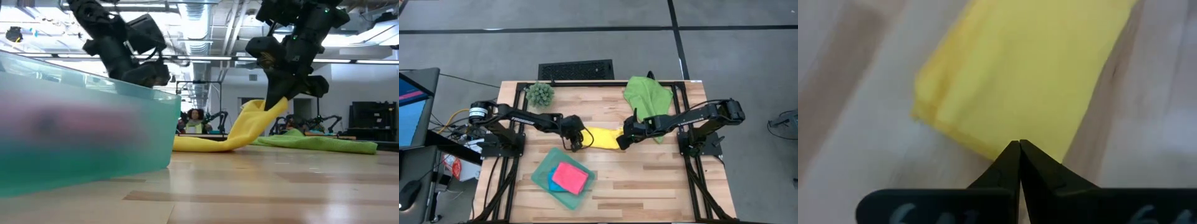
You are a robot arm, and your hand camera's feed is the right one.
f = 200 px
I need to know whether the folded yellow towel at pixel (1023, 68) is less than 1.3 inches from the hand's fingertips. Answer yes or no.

no

